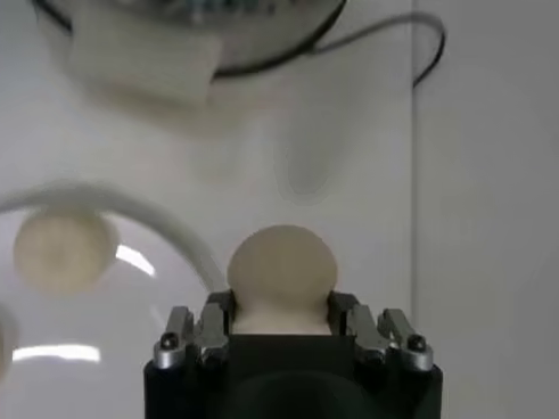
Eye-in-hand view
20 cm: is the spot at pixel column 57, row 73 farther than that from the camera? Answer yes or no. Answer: yes
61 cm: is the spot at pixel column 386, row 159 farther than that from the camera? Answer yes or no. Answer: no
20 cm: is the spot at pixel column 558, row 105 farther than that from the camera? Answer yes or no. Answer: yes
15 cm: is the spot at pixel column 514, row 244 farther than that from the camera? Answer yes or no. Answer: yes
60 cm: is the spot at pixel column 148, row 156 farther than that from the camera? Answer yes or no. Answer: no
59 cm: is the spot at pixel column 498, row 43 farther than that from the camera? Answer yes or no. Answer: no
